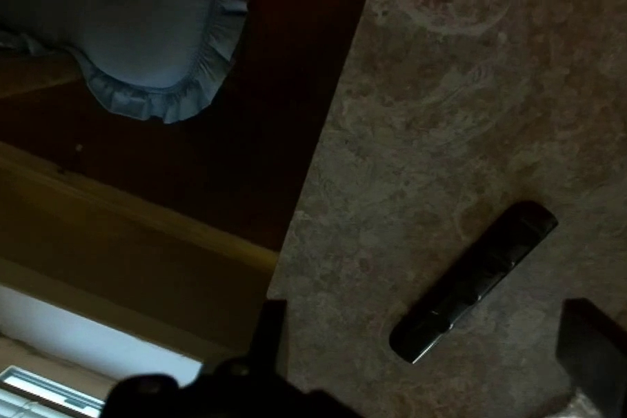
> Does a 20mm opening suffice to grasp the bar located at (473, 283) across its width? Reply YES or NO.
NO
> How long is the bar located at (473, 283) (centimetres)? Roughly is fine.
approx. 22cm
